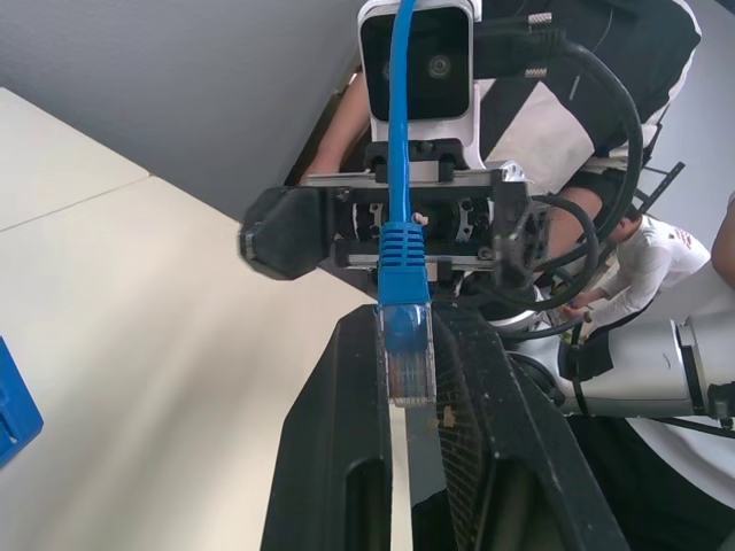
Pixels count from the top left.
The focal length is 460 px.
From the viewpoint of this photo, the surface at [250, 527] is 29.2 centimeters away.
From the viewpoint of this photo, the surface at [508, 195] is 15.3 centimeters away.
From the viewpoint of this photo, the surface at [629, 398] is 30.9 centimeters away.
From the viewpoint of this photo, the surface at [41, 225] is 41.9 centimeters away.
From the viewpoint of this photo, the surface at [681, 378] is 28.9 centimeters away.
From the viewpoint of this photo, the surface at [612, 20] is 67.7 centimeters away.
